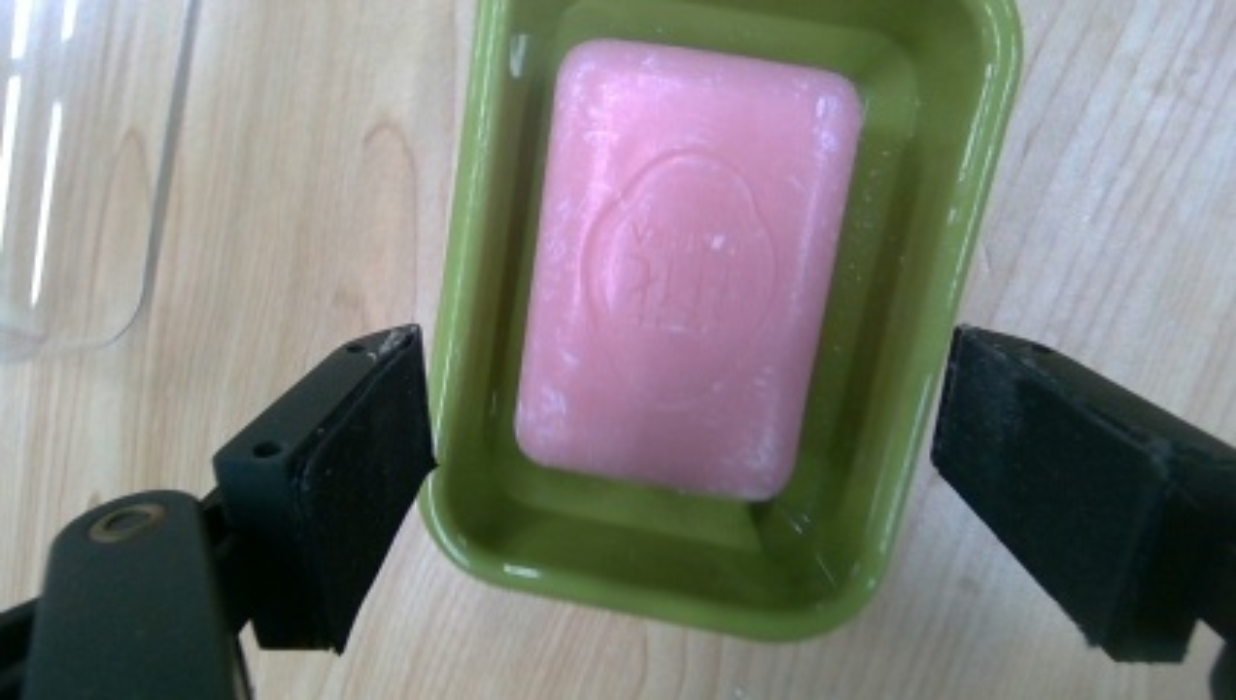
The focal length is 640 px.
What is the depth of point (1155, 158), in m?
0.133
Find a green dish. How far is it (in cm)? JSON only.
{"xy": [753, 570], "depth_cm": 12.6}
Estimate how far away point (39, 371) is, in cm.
16.2
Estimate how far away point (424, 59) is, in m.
0.141
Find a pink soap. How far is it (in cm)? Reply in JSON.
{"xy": [701, 138], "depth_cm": 10.0}
